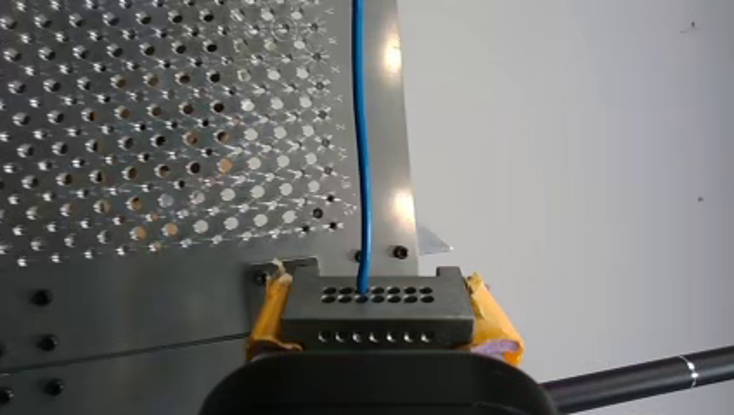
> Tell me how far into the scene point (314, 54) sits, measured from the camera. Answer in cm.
The camera is 36.6cm from point (314, 54).
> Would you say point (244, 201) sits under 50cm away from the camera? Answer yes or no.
yes
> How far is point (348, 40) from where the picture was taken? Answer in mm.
The camera is 370mm from point (348, 40).
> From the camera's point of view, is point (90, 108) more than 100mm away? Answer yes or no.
yes
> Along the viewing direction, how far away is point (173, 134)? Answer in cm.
Point (173, 134) sits about 34.9cm away.
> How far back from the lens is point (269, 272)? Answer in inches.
Around 14.2in.
